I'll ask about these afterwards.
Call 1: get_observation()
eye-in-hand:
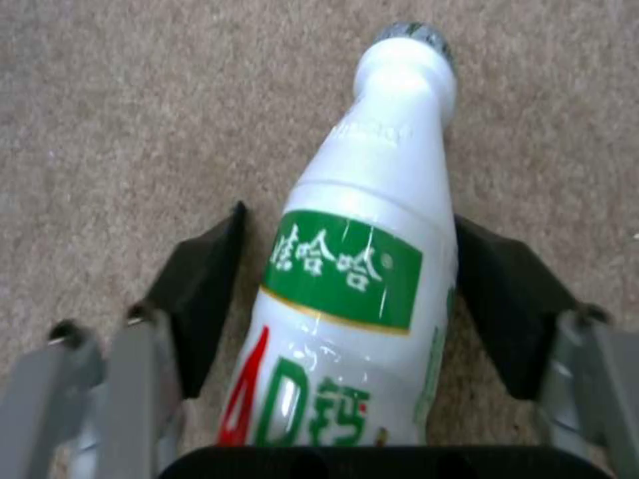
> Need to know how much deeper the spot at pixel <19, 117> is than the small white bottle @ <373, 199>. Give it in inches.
2.0 inches.
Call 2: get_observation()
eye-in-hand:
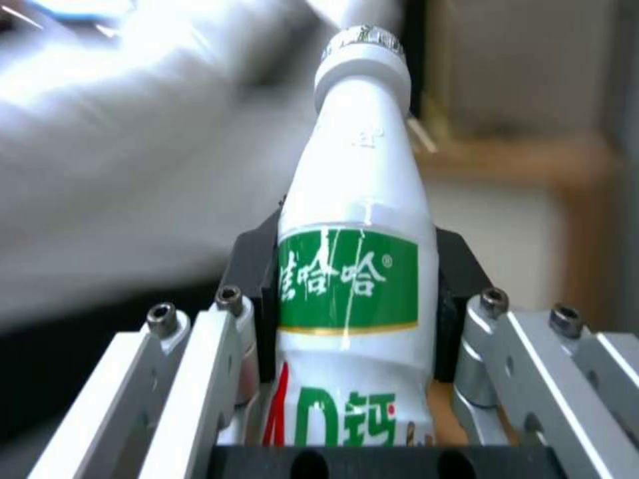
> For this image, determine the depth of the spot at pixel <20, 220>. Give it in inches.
12.7 inches.
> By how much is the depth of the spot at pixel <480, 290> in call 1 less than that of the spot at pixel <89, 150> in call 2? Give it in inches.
9.0 inches.
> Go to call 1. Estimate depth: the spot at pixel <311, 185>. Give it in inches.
3.9 inches.
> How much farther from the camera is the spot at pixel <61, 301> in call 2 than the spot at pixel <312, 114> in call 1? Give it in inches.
8.1 inches.
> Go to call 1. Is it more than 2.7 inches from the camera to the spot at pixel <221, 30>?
Yes.
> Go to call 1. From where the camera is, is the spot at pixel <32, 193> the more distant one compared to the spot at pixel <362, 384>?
Yes.
